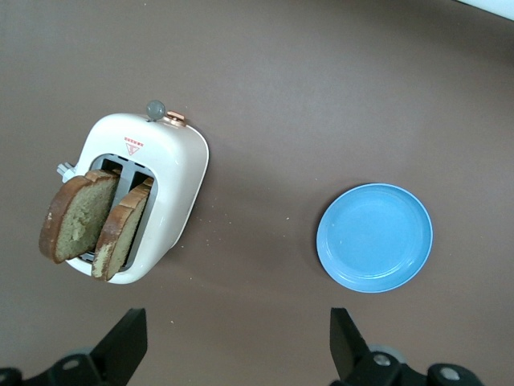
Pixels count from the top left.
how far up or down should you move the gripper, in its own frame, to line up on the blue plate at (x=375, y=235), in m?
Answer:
0.041 meters down.
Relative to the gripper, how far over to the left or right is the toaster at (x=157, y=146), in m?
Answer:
0.112 meters to the left.
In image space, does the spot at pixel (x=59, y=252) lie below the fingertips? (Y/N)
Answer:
N.
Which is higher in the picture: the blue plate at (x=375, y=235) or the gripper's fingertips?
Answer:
The blue plate at (x=375, y=235).
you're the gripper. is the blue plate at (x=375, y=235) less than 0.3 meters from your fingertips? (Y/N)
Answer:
N.
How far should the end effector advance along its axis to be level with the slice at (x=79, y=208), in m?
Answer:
0.180 meters.
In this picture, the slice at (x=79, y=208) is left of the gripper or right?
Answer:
Left.
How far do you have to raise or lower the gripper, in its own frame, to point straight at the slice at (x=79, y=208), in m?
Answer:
0.033 meters up.
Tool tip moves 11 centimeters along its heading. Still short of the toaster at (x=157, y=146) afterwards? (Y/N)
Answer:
Y.
